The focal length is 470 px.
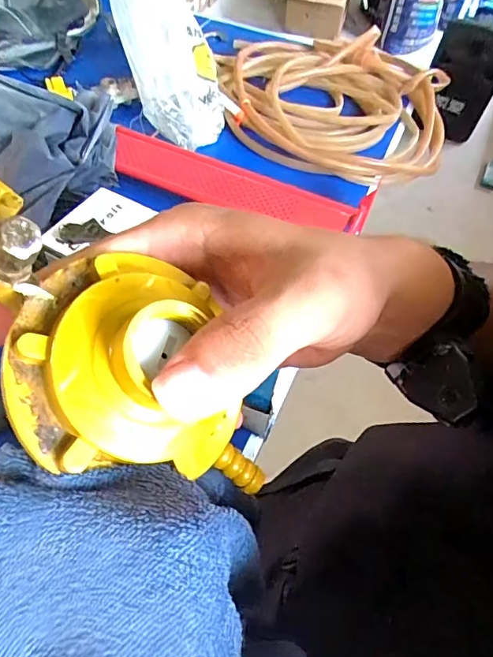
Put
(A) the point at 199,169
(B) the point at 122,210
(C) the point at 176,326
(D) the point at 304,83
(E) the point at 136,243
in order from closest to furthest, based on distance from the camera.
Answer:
(C) the point at 176,326 → (E) the point at 136,243 → (B) the point at 122,210 → (A) the point at 199,169 → (D) the point at 304,83

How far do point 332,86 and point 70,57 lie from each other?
83.8 centimetres

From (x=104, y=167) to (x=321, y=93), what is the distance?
73.2 centimetres

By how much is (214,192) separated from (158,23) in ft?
1.622

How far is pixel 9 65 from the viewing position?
1.468 meters

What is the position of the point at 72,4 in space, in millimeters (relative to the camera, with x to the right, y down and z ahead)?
(-590, -1100, 1589)

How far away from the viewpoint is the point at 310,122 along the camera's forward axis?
1.311m

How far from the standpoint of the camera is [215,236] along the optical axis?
0.177 metres

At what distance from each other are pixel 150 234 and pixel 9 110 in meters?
0.952

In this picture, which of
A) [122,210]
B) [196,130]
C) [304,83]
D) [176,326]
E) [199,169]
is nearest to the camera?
[176,326]

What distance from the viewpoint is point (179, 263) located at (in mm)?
183

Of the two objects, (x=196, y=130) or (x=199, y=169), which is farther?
(x=196, y=130)

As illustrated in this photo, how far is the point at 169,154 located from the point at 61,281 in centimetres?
103.4

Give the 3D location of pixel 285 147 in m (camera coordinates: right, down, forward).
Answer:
(0.097, -0.452, 1.200)

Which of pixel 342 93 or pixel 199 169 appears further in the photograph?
pixel 342 93

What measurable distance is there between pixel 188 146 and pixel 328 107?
1.472 ft

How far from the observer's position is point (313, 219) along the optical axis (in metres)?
1.035

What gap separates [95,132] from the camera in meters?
1.013

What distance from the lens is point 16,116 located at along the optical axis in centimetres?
93.3

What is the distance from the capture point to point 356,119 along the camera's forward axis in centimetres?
130.7

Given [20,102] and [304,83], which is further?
[304,83]

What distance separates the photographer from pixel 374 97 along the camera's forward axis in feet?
4.724

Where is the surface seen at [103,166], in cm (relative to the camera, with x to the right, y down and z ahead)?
(-32.0, -36.2, 105.0)
